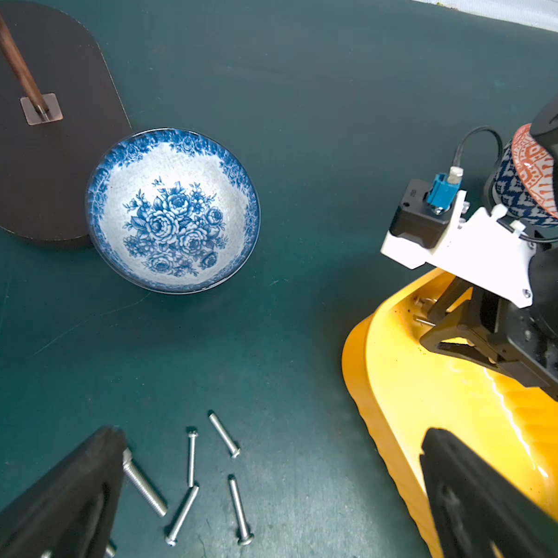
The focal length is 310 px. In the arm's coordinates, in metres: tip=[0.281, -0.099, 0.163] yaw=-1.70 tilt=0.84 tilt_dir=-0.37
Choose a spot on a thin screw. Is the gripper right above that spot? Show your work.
Thin screw: pixel (211, 415)
Where the gripper would land: (222, 413)
Error right in the image ≈ -0.008 m
Error up in the image ≈ -0.001 m
Image right, in the arm's axes = (cos(yaw), sin(yaw)) = (cos(-1.70), sin(-1.70)) = (-0.129, -0.992)
Image up, in the arm's axes = (-sin(yaw), cos(yaw)) = (0.992, -0.129)
Move = error right × image right + error up × image up = -0.008 × (-0.129, -0.992) + (-0.001) × (0.992, -0.129) = (0.000, 0.008) m
Goal = tip + move = (0.281, -0.099) + (0.000, 0.008) = (0.281, -0.091) m
Length of the move = √(0.000² + 0.008²) = 0.008 m
Lined up (within 0.02 m)? 0.008 < 0.02, so yes
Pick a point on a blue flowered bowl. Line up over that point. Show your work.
Blue flowered bowl: pixel (171, 194)
Where the gripper would land: (222, 413)
Error right in the image ≈ -0.052 m
Error up in the image ≈ 0.157 m
Image right, in the arm's axes = (cos(yaw), sin(yaw)) = (cos(-1.70), sin(-1.70)) = (-0.129, -0.992)
Image up, in the arm's axes = (-sin(yaw), cos(yaw)) = (0.992, -0.129)
Move = error right × image right + error up × image up = -0.052 × (-0.129, -0.992) + 0.157 × (0.992, -0.129) = (0.162, 0.031) m
Goal = tip + move = (0.281, -0.099) + (0.162, 0.031) = (0.443, -0.068) m
Length of the move = √(0.162² + 0.031²) = 0.165 m
Lined up to begin with (within 0.02 m)? 0.165 ≥ 0.02, so no
